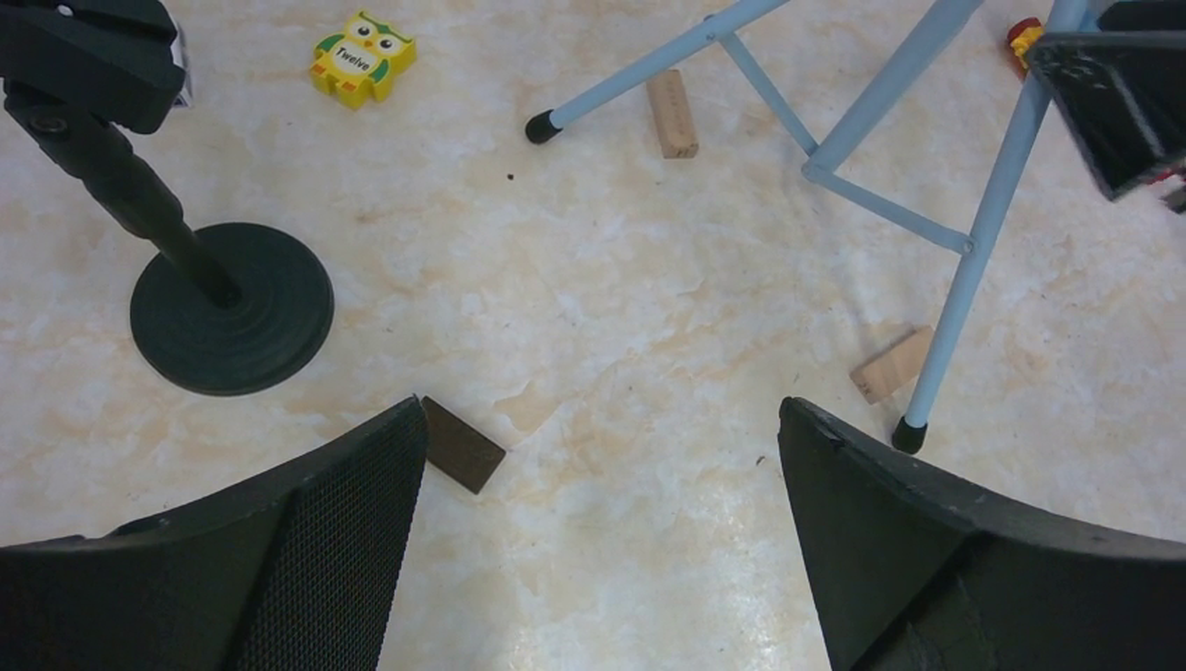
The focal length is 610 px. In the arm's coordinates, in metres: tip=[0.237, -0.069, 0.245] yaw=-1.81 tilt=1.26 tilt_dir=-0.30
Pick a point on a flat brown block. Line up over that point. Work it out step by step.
Flat brown block: pixel (462, 443)
Spot straight below the gripper: (533, 513)
Offset right in the picture ≈ -0.044 m
Offset up in the picture ≈ 0.038 m
Picture right, in the arm's axes = (cos(yaw), sin(yaw)) = (cos(-1.81), sin(-1.81)) = (-0.237, -0.972)
Picture up, in the arm's axes = (-sin(yaw), cos(yaw)) = (0.972, -0.237)
Move = offset right · picture right + offset up · picture up = -0.044 · (-0.237, -0.972) + 0.038 · (0.972, -0.237) = (0.047, 0.034) m
Goal = tip + move = (0.237, -0.069) + (0.047, 0.034) = (0.284, -0.035) m
Length of the move = √(0.047² + 0.034²) = 0.058 m
Lined up before moving (within 0.02 m)? 0.058 ≥ 0.02, so no
